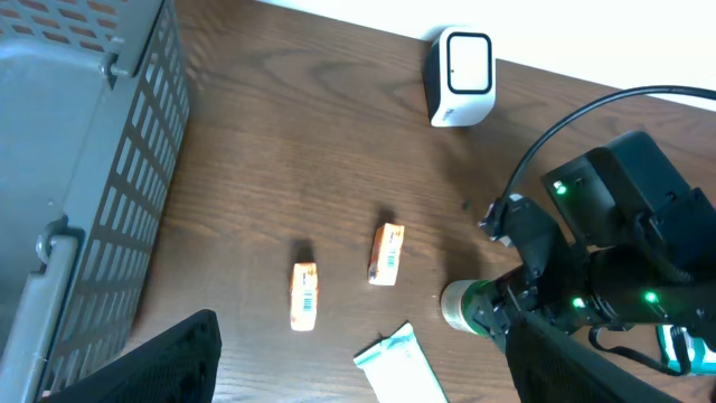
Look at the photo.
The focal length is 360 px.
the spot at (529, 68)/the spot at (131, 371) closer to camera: the spot at (131, 371)
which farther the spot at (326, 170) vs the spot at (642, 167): the spot at (326, 170)
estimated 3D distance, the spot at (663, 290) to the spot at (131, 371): 264 mm
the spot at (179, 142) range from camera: 420 mm
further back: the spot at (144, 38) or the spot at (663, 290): the spot at (144, 38)
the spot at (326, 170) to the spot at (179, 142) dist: 186 mm
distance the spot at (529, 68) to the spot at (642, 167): 488 mm
